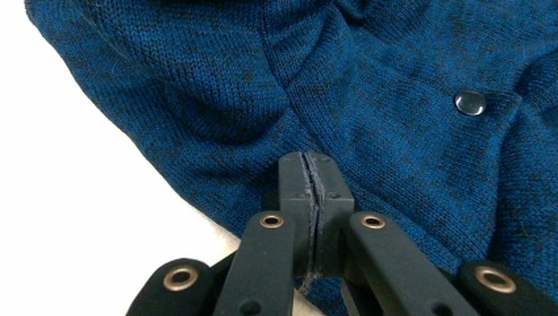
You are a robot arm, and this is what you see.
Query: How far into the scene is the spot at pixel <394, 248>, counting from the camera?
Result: 0.061 m
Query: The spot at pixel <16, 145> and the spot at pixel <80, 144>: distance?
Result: 0.026 m
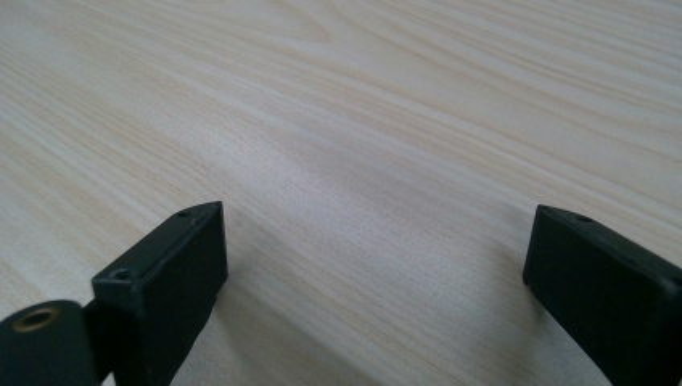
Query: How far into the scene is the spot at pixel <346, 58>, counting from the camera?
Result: 0.143 m
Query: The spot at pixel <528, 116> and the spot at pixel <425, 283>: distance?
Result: 0.076 m
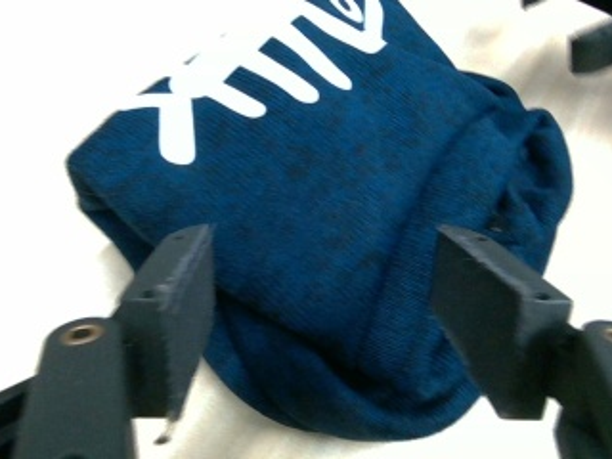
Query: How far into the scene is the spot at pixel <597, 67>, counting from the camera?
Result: 0.208 m
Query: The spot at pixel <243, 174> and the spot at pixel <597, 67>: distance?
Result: 0.190 m
